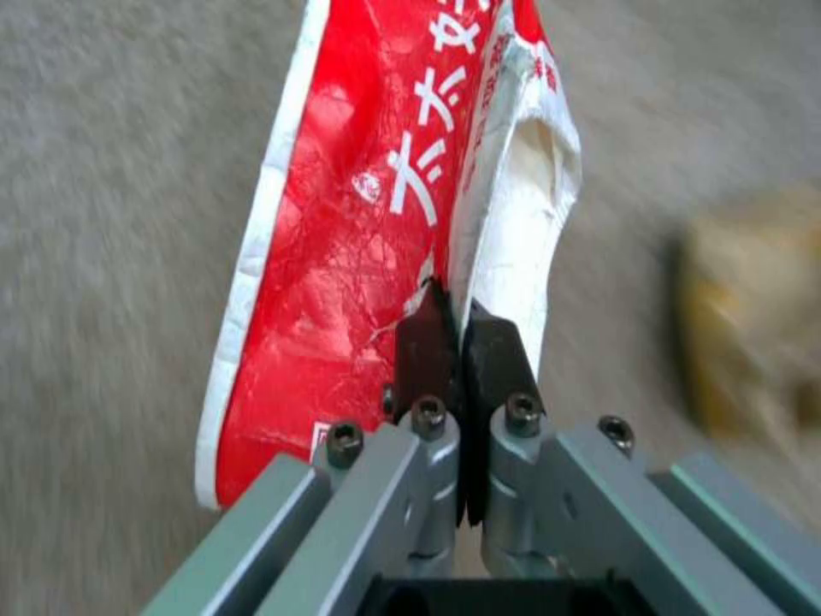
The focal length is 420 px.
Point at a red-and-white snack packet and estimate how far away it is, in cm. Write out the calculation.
Pixel: (423, 159)
Opposite edges: (247, 225), (546, 293)
Span in the image = √((546 - 247)² + (293 - 225)²) = 307 px
Real span ≈ 10.4 cm
Distance = focal length · real span / span in the image = 420 · 10.4 / 307 = 14.2 cm
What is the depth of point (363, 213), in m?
0.15
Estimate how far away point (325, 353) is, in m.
0.14
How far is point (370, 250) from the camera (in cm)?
15.2
